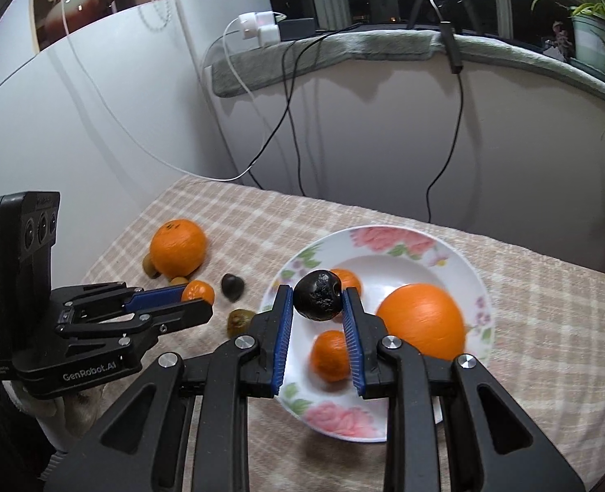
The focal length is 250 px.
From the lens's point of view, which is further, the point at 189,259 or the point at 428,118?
the point at 428,118

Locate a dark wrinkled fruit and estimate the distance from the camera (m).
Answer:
[318, 301], 0.116 m

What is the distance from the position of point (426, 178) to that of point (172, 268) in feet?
1.282

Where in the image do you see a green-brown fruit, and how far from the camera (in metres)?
[239, 321], 0.197 metres

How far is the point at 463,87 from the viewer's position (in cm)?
23.1

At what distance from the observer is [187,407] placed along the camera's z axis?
0.065 m

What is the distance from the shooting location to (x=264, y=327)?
9.4 cm

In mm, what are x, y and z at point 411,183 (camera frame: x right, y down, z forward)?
(184, -104, 392)

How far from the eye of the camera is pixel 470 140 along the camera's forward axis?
0.916 ft

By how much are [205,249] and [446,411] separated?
287 millimetres

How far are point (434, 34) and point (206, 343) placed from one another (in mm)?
434

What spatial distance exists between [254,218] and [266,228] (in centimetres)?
2.7

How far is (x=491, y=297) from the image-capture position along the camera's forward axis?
18.0cm

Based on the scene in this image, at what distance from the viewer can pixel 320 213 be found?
0.306 metres

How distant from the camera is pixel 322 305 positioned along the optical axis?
0.116 meters

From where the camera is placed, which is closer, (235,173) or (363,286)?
(363,286)

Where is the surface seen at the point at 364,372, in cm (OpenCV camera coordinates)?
(1.9, 4.0, 7.1)

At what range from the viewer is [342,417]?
0.439 ft

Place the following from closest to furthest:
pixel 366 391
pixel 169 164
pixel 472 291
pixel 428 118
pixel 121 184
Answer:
1. pixel 366 391
2. pixel 472 291
3. pixel 428 118
4. pixel 121 184
5. pixel 169 164
